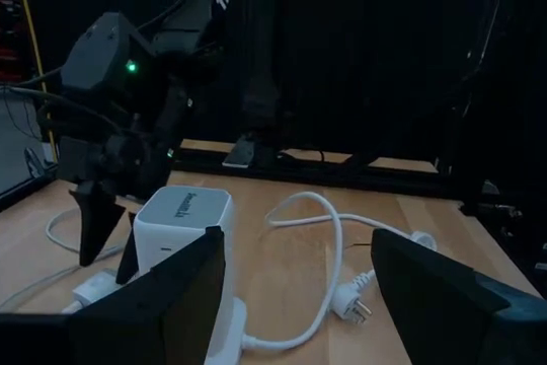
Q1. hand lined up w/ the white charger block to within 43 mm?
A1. no

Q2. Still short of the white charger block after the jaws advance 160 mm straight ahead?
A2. no

